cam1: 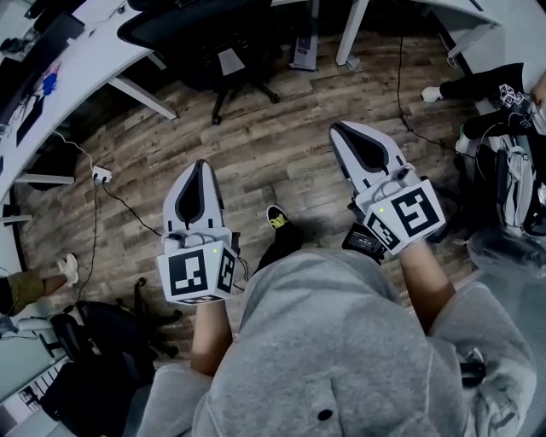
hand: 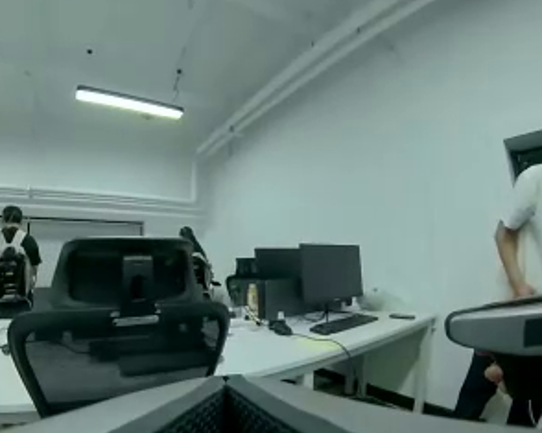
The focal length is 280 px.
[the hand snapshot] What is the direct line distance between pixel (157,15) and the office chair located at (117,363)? approximately 3.02 m
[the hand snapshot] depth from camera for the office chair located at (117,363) approximately 0.49 m
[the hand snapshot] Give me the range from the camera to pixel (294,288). approximately 1.72 m
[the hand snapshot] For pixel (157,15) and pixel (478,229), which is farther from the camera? pixel (157,15)
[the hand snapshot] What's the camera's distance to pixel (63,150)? approximately 3.23 m
